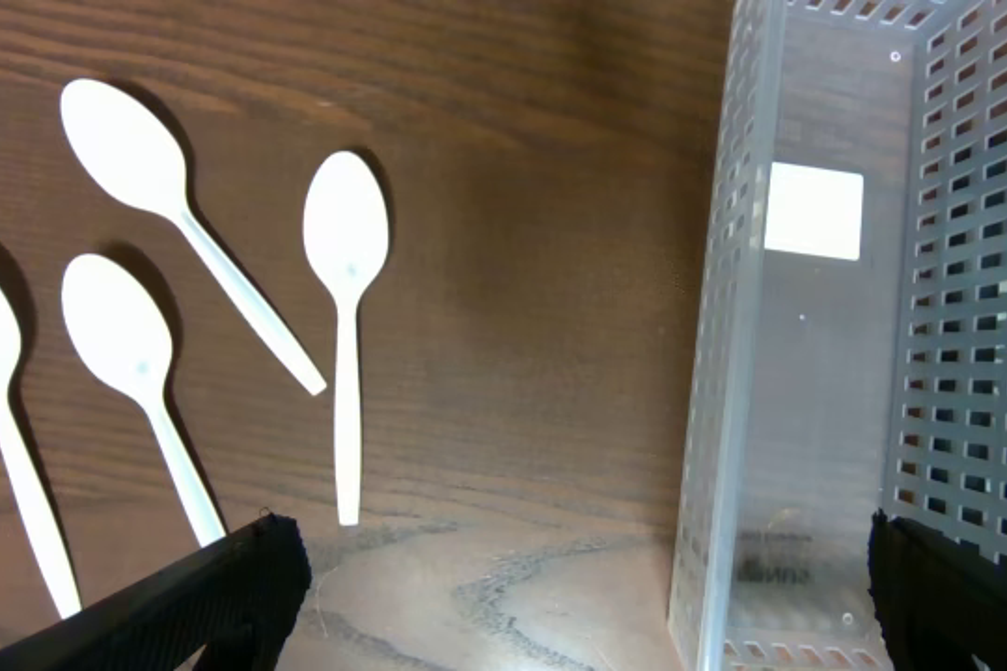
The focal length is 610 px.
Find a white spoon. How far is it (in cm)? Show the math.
Pixel: (345, 226)
Opposite edges: (345, 151), (345, 524)
Span in pixels = 524 − 151 = 373 px
Real span ≈ 17.3 cm
Depth = focal length × real span ÷ span in pixels = 610 × 17.3 ÷ 373 = 28.3 cm
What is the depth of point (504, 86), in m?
0.297
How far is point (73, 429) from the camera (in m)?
0.266
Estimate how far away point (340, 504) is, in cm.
27.8
